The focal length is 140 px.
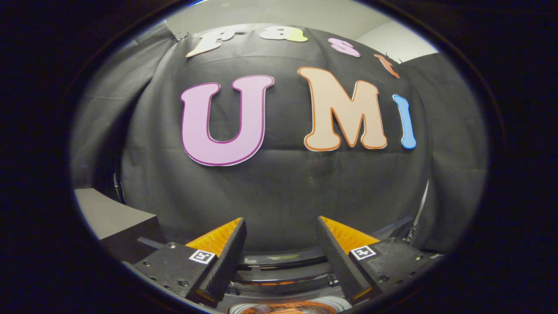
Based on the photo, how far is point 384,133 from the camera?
1.323 ft

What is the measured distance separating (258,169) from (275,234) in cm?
22.7

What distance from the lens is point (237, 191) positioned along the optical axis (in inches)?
13.99

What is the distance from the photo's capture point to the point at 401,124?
424 mm

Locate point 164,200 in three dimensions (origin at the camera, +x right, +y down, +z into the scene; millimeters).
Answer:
(-381, 140, 330)

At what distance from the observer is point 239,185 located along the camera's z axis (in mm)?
354

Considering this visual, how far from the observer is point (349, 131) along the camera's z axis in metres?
0.370

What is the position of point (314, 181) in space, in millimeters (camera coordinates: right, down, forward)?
(88, 57, 374)

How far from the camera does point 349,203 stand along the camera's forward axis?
1.304 feet

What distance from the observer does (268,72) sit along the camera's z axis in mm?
337

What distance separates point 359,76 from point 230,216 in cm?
69.2

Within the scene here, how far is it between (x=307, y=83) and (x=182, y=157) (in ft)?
1.417

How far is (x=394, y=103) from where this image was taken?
1.367ft

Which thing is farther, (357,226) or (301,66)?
(357,226)

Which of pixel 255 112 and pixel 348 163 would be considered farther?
pixel 348 163

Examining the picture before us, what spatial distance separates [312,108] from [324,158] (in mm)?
158
